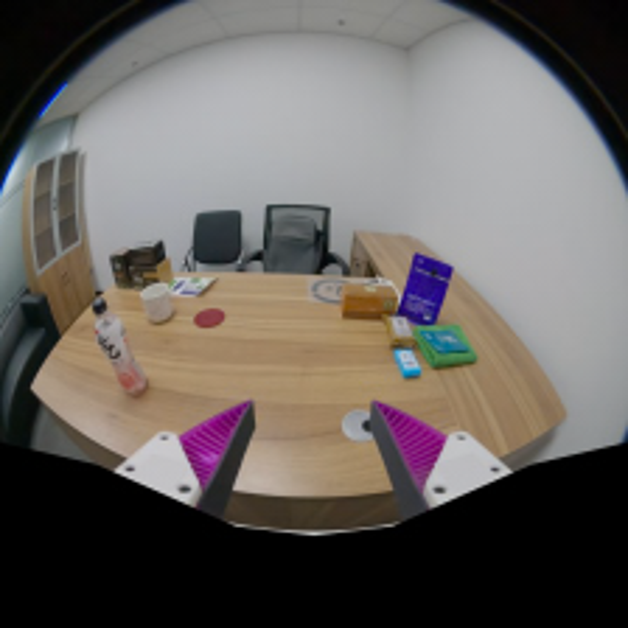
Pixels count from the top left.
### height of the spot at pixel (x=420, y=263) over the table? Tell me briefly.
Measured up from the table, the spot at pixel (x=420, y=263) is at 169 mm.

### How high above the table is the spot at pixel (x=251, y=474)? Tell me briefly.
Measured up from the table, the spot at pixel (x=251, y=474) is at 0 mm.

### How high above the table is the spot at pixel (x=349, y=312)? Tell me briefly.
Measured up from the table, the spot at pixel (x=349, y=312) is at 20 mm.

